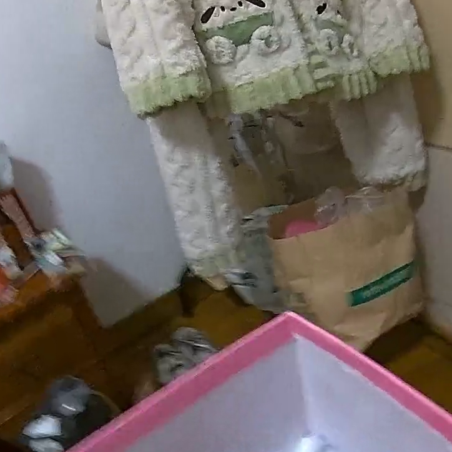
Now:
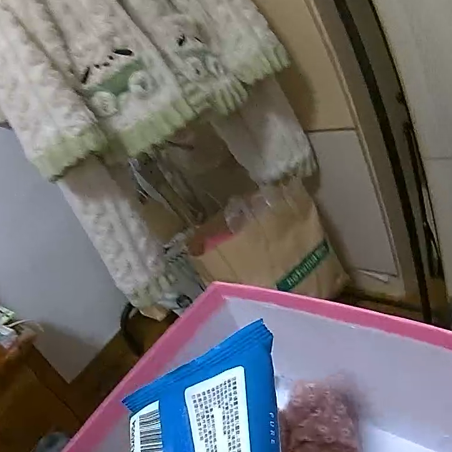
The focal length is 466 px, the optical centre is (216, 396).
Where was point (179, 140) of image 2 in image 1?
[290, 112]
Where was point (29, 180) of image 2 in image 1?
[118, 112]
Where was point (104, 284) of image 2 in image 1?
[170, 239]
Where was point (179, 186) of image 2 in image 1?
[277, 160]
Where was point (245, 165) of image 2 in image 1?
[352, 159]
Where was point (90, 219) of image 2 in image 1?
[171, 168]
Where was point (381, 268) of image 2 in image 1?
out of view
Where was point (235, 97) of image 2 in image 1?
[362, 84]
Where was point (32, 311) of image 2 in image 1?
[88, 245]
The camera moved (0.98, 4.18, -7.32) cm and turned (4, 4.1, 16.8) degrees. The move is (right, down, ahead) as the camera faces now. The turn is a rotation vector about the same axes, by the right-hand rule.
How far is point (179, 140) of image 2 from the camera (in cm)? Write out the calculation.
In image 1: (290, 112)
Lens distortion: too large to triangulate
Estimated depth ≈ 110.4 cm
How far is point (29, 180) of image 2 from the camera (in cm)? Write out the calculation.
In image 1: (118, 112)
Lens distortion: too large to triangulate
Estimated depth ≈ 117.4 cm
